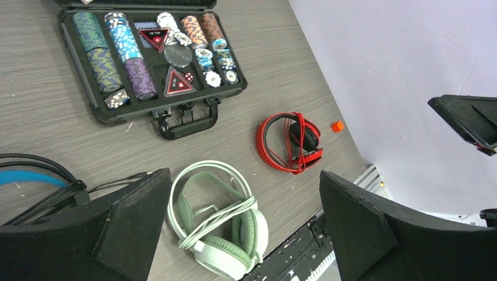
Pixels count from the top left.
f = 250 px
1. Is the red headphones more than 100 millimeters wide, edge to edge? (Y/N)
Y.
2. Which object lies further away from the lens, the ear cup at pixel column 214, row 241 or the red headphones?
The red headphones.
